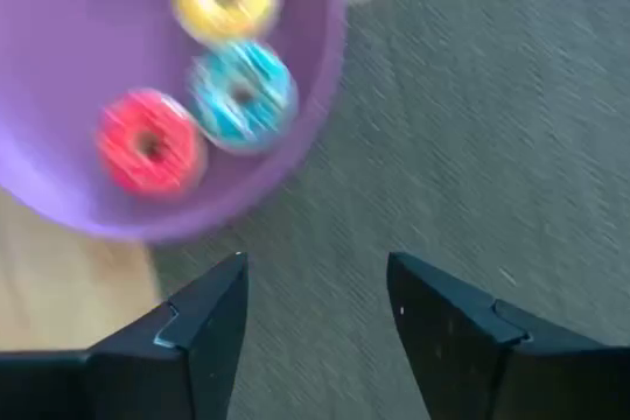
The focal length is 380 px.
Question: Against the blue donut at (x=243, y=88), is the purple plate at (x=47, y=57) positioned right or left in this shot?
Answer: Left.

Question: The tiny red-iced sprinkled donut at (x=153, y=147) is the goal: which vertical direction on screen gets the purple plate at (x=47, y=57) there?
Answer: Down.

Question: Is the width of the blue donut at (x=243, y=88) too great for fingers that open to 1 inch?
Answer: Yes.

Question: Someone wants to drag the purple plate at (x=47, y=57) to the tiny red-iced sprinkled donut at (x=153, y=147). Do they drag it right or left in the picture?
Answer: Right.

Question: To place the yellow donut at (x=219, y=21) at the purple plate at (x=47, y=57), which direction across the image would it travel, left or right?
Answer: Left.

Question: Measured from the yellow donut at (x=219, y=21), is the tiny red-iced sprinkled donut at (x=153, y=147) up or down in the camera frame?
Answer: Down.

